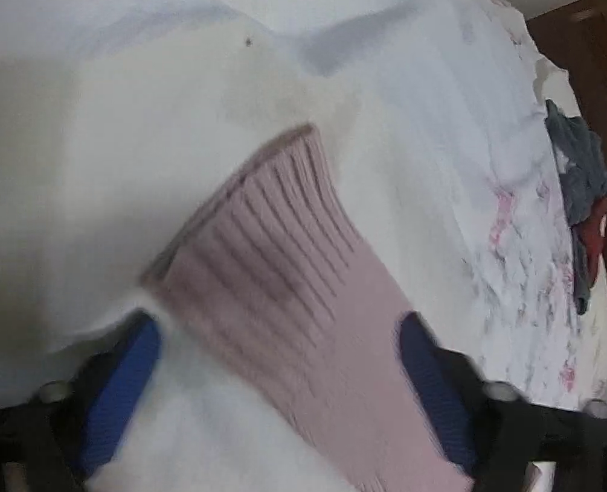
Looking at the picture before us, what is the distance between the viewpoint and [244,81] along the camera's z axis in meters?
0.12

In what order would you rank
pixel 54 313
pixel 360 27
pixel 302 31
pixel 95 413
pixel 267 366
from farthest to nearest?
pixel 360 27 > pixel 302 31 > pixel 267 366 > pixel 54 313 > pixel 95 413

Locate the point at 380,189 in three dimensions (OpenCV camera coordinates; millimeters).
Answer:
(38, -28, 181)

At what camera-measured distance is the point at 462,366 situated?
8.6cm

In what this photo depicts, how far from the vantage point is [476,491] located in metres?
0.05

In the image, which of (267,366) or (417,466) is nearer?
(267,366)

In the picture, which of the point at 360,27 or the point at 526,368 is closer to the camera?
the point at 360,27

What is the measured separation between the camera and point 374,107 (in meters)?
0.18

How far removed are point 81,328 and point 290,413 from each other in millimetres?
81

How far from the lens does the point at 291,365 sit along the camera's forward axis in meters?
0.13

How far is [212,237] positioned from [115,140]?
4.3 centimetres

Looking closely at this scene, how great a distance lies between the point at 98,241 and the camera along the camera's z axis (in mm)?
91

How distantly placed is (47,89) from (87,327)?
0.07 metres

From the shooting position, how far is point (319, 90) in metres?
0.15

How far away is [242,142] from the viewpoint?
0.403ft

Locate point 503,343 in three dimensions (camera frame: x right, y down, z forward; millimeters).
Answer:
(208, 104, 338)

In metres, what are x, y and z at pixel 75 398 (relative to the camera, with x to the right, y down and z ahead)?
(-0.047, 0.033, 0.063)

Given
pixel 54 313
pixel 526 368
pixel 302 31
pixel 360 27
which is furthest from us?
pixel 526 368

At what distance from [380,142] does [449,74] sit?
7.46 inches

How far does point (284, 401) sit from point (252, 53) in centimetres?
13.1

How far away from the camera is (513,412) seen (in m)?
0.07

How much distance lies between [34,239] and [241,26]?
0.11m

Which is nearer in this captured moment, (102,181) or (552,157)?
(102,181)
